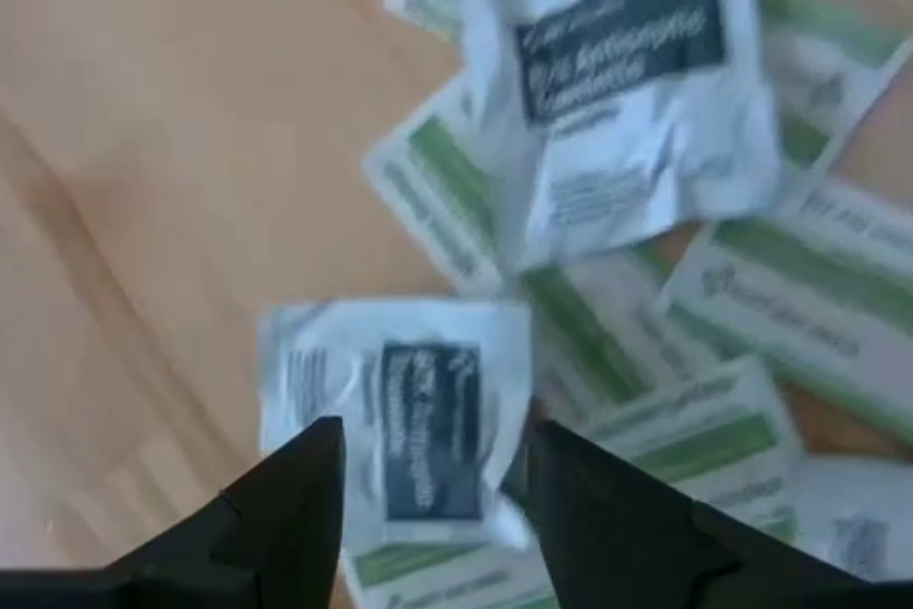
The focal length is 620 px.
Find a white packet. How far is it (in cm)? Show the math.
Position in the image: (626, 126)
Endpoints: (479, 138), (765, 81)
Span in pixels = √((765 − 479)² + (138 − 81)²) = 292 px
Actual span ≈ 5.2 cm
Distance = focal length × actual span / span in pixels = 620 × 5.2 / 292 = 11.0 cm
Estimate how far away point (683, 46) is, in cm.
11.2
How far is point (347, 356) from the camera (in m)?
0.124
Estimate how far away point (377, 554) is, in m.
0.128
